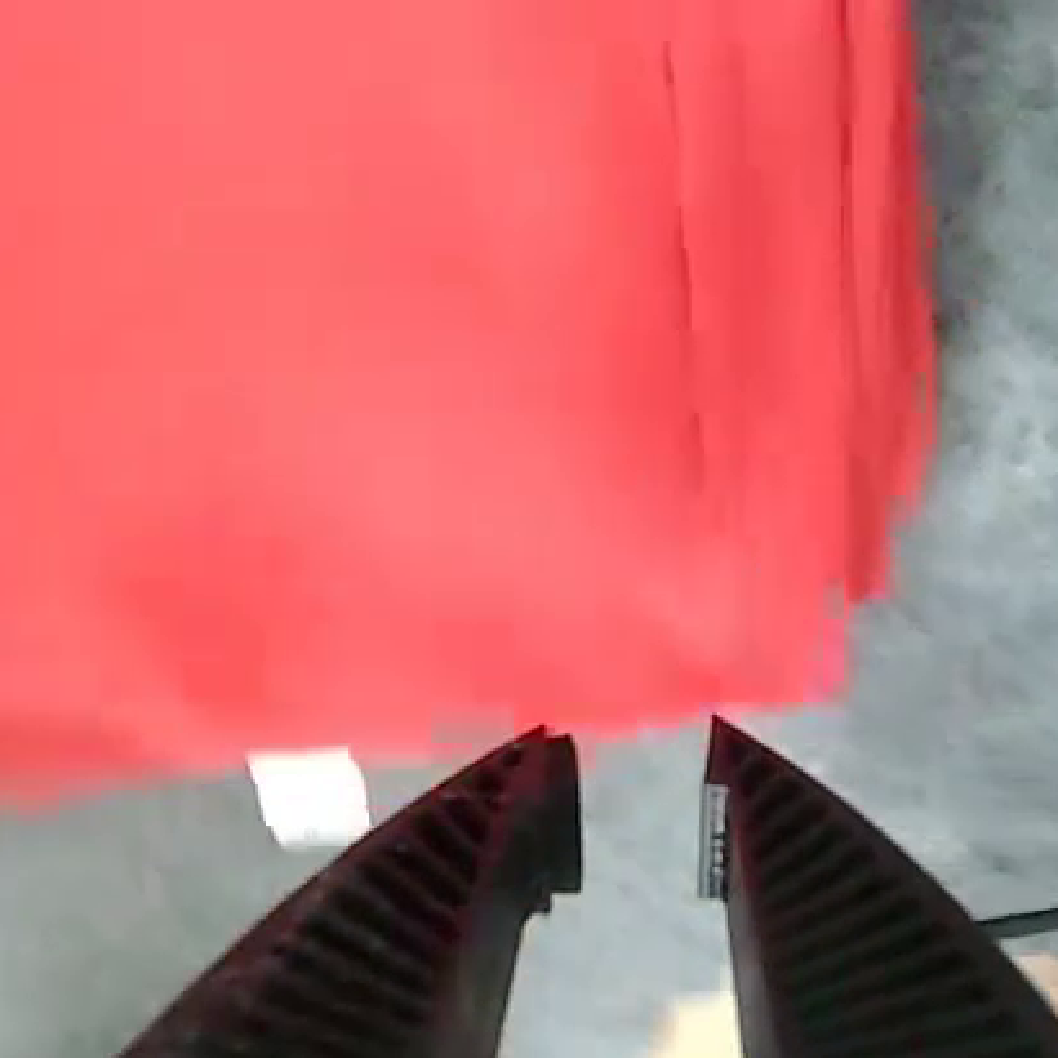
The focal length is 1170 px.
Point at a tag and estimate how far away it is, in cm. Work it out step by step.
Pixel: (313, 793)
Endpoints: (258, 801), (364, 796)
Apparent size = √((364 − 258)² + (801 − 796)²) = 106 px
Physical size ≈ 1.8 cm
Distance from the camera = focal length × physical size / apparent size = 1170 × 1.8 / 106 = 19.9 cm
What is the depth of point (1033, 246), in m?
0.151
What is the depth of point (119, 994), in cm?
22.6
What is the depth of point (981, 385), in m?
0.162
